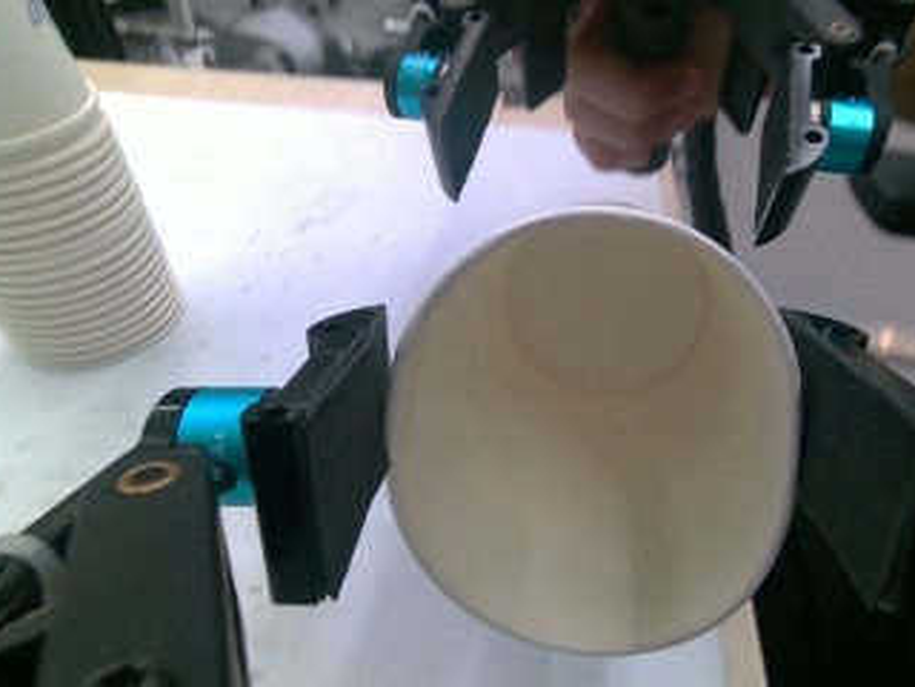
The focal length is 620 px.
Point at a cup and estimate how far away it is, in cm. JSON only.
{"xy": [593, 419], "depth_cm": 14.5}
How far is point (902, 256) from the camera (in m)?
1.31
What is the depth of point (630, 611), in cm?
10.1
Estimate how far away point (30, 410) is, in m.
0.25
